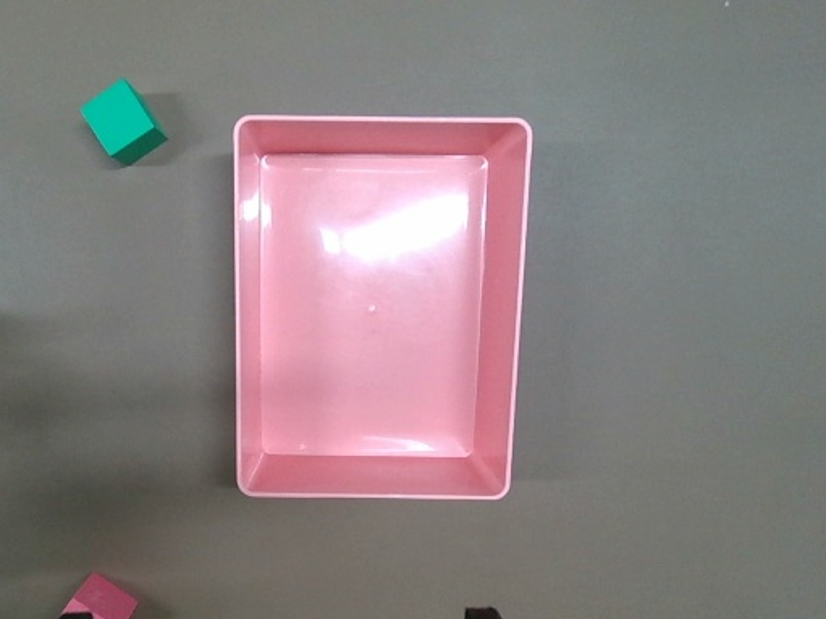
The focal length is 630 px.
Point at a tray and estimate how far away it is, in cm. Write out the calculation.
Pixel: (246, 324)
Opposite edges: (380, 496), (383, 118)
Span in pixels = sqrt((383 - 380)^2 + (496 - 118)^2) = 378 px
Real span ≈ 32.2 cm
Distance = focal length * real span / span in pixels = 630 * 32.2 / 378 = 53.7 cm
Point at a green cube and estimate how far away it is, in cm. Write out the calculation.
Pixel: (120, 123)
Opposite edges: (97, 141), (148, 106)
Span in pixels = sqrt((148 - 97)^2 + (141 - 106)^2) = 62 px
Real span ≈ 5.5 cm
Distance = focal length * real span / span in pixels = 630 * 5.5 / 62 = 55.9 cm
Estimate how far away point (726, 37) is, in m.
0.570
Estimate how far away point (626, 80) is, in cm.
57.8
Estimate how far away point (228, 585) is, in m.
0.682
